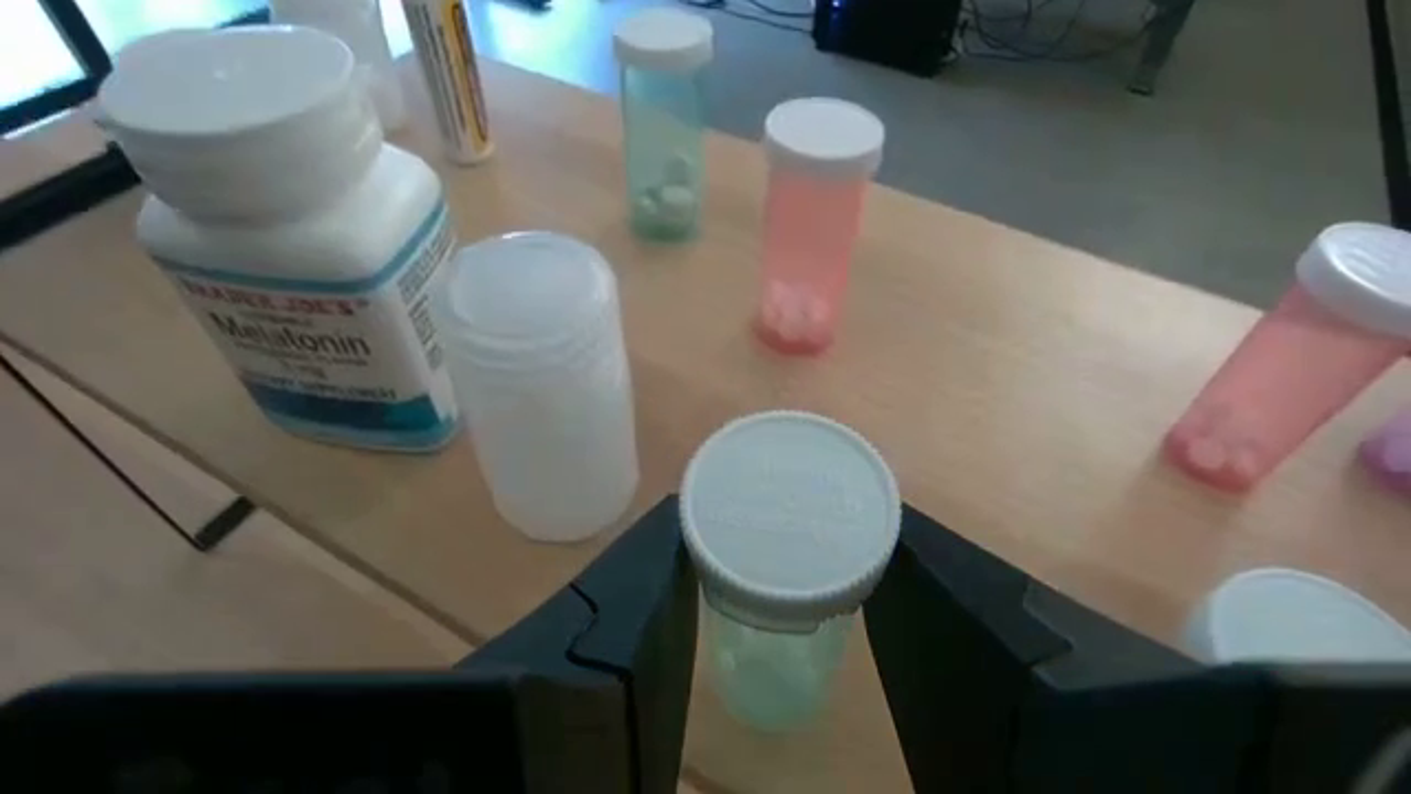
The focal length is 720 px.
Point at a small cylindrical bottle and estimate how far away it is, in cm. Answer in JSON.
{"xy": [664, 36], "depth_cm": 18.6}
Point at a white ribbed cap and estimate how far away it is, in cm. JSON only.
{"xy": [1354, 263], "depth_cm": 13.2}
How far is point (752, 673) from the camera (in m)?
0.104
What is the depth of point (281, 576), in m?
0.310
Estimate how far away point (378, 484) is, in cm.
16.5
